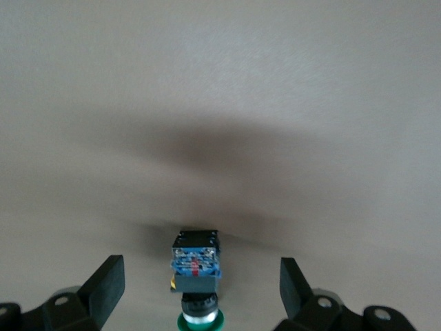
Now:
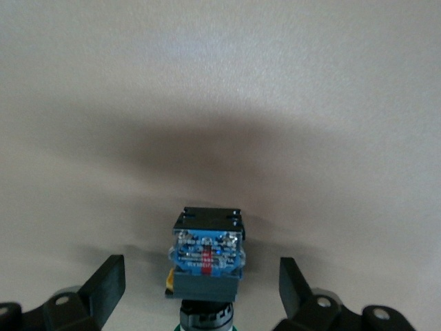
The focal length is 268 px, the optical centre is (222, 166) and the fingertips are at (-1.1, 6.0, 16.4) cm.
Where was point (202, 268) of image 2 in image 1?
[192, 272]
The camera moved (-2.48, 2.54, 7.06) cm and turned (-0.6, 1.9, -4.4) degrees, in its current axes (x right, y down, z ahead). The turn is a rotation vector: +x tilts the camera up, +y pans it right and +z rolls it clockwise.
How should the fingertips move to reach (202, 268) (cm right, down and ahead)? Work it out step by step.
Same point in image 1: (192, 272)
Lens distortion: small
With the camera's turn undone = (192, 272) rotated by (0.6, -1.9, 4.4) degrees = (175, 266)
Parallax in x = 175 - 202 = -27 px
Pixels from centre = 175 - 222 = -47 px
Depth = (focal length * move right - pixels from centre * move ahead) / parallax = (268 * (-2.48) - (-47) * 7.06) / (-27) = (-664.64 - (-331.82)) / (-27) = -332.82 / (-27) = 12.3 cm
Right of the camera = (x - centre x) * depth / focal length = (202 - 222) * 12.3 / 268 = -0.9 cm
Down from the camera = (y - centre y) * depth / focal length = (268 - 166) * 12.3 / 268 = 4.7 cm
Offset = (right, down, depth) - fingertips = (-0.9, 4.7, 12.3) - (-1.1, 6.0, 16.4) = (0.2, -1.3, -4.1) cm
If I closed now, would that point be between the fingertips? maybe
